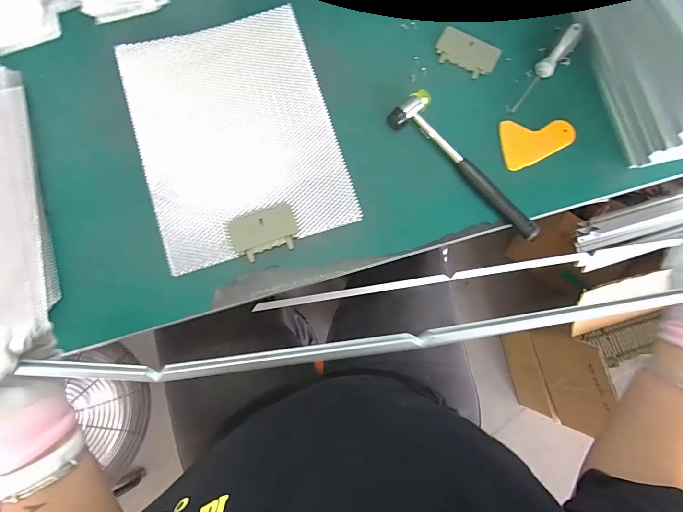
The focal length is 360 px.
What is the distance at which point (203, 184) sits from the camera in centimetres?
46.7

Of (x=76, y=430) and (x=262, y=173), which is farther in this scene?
(x=262, y=173)

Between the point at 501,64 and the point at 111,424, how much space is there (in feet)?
3.84

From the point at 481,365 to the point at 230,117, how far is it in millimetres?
1096

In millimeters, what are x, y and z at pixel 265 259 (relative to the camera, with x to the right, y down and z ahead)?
(-97, 5, 455)

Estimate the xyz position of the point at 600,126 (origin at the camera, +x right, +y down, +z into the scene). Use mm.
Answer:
(345, -173, 475)

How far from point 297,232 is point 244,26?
1.022 ft

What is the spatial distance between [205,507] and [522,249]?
43.24 inches

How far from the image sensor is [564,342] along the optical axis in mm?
835

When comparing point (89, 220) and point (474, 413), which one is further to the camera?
point (474, 413)

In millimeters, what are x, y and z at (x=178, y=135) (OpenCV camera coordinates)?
(-214, -158, 471)

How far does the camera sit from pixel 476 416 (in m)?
0.59

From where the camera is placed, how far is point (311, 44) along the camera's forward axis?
19.82 inches

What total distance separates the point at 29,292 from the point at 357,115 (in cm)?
45.9

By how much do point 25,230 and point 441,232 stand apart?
0.52 m

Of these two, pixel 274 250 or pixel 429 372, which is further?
pixel 429 372

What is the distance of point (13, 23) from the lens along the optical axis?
21.06 inches

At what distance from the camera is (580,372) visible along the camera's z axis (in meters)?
0.79

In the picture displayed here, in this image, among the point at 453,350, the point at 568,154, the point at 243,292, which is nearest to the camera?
the point at 243,292

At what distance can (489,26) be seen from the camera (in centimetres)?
50.8

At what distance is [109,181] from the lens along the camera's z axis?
0.46 m

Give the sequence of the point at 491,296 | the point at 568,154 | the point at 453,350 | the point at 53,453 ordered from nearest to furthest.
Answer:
1. the point at 53,453
2. the point at 568,154
3. the point at 453,350
4. the point at 491,296

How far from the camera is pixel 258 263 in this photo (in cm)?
45.4
